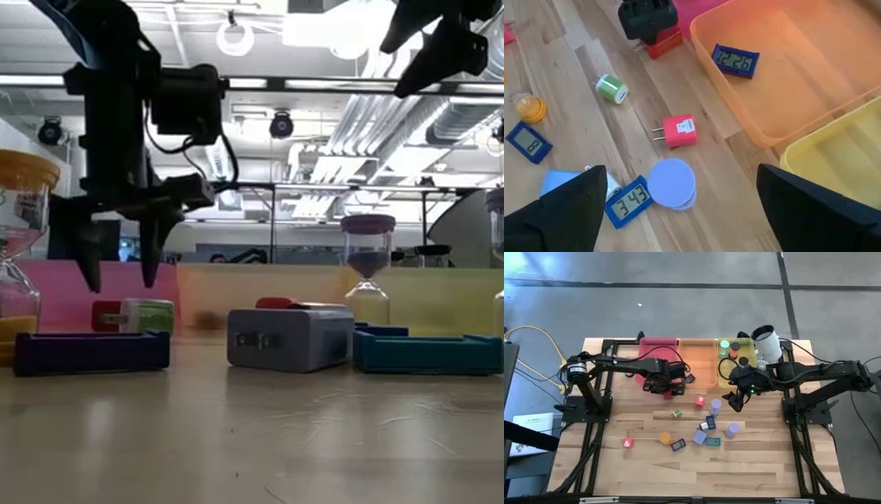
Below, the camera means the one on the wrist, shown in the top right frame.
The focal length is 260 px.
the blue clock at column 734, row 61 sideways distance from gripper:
9 centimetres right
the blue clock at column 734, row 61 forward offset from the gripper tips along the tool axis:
28 centimetres
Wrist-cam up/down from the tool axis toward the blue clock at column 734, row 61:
Up
